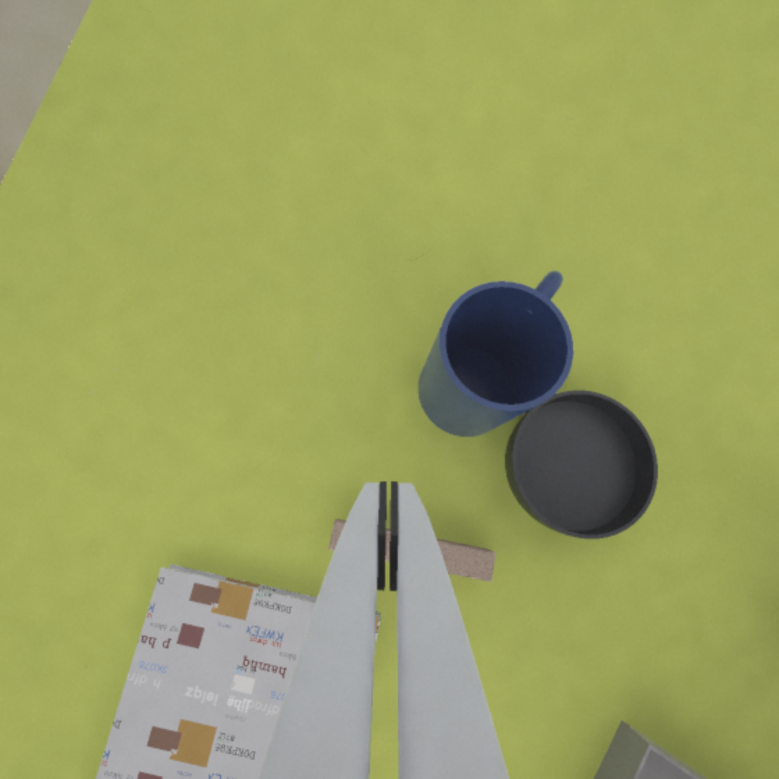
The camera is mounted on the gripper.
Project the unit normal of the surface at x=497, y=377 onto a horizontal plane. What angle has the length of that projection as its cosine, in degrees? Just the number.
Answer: 89
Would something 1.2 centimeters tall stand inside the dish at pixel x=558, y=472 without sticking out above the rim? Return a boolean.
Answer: true
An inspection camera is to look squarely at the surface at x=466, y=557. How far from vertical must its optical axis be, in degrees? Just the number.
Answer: 0
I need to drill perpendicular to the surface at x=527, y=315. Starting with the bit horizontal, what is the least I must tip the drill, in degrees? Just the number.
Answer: 0
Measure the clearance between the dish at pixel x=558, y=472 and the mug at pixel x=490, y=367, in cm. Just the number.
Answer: 0.7
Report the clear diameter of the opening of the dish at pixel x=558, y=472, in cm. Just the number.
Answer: 8.7
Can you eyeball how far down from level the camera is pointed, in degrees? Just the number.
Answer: 77
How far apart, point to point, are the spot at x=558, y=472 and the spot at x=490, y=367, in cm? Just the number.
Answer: 8.2
